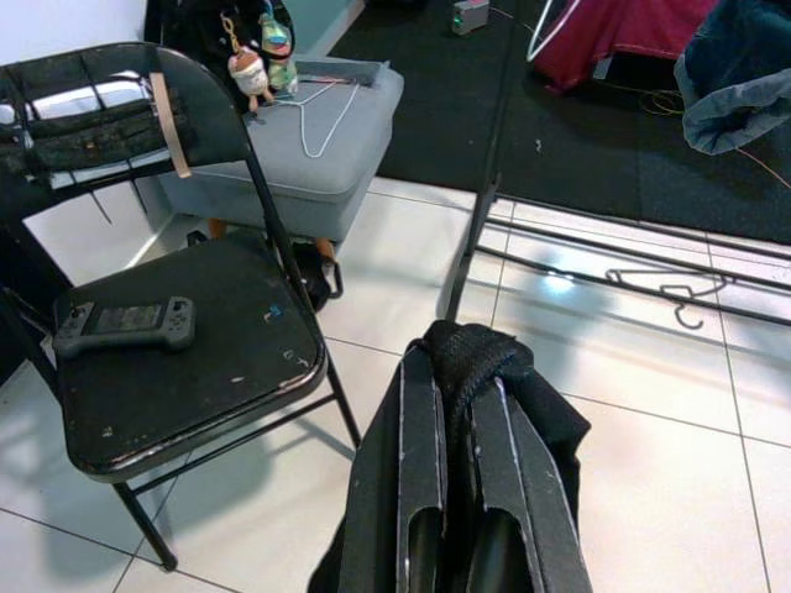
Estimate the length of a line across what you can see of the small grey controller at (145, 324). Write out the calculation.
True span ≈ 20.0 cm
Edges: (57, 332), (194, 321)
Span in pixels = √((194 − 57)² + (332 − 321)²) = 137 px
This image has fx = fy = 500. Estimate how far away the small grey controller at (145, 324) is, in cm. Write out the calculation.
Depth = focal length × true span ÷ span in pixels = 500 × 20.0 ÷ 137 = 73.0 cm
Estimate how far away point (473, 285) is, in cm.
126.0
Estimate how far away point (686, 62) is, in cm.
77.9
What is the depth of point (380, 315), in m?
1.193
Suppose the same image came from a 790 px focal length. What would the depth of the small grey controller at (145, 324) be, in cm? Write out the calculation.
Depth = focal length × true span ÷ span in pixels = 790 × 20.0 ÷ 137 = 115.3 cm
